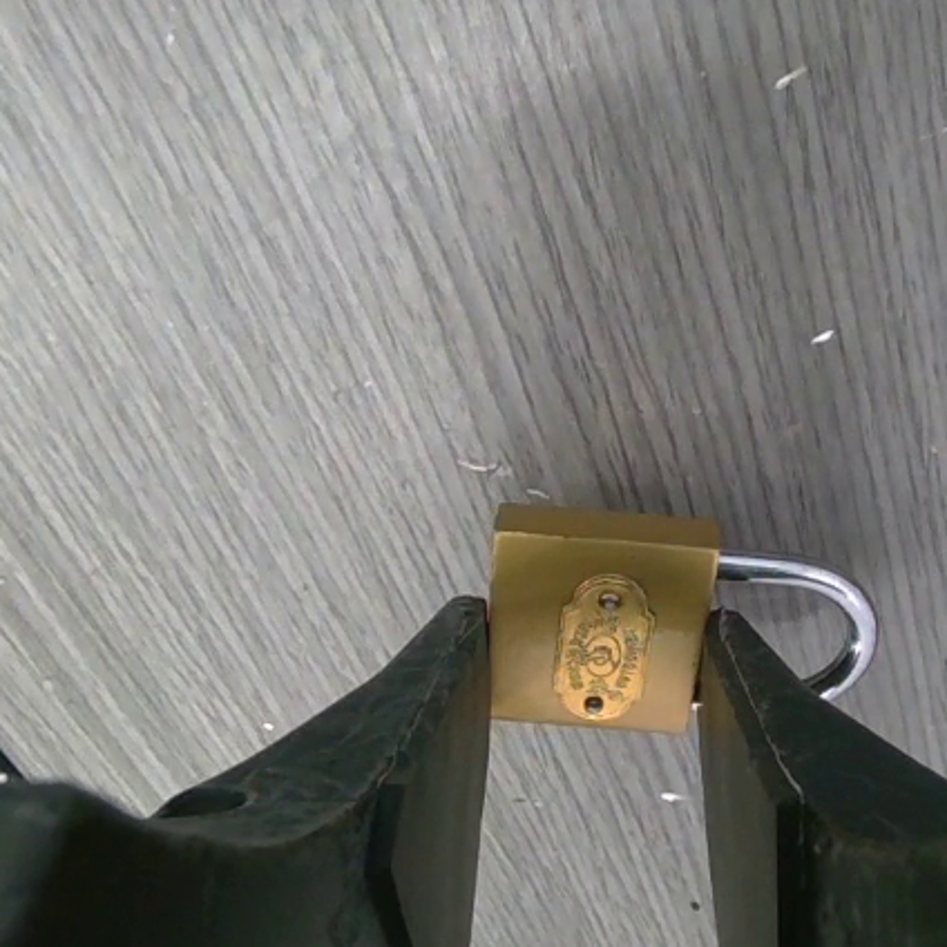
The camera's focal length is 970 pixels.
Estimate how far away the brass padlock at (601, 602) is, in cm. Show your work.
True span ≈ 3.1 cm
Edges: (592, 724), (609, 512)
Span in the image = √((609 - 592)² + (724 - 512)²) = 213 px
Distance = focal length · true span / span in the image = 970 · 3.1 / 213 = 14.1 cm
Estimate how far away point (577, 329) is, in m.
0.139
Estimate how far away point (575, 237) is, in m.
0.132
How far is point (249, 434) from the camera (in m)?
0.151
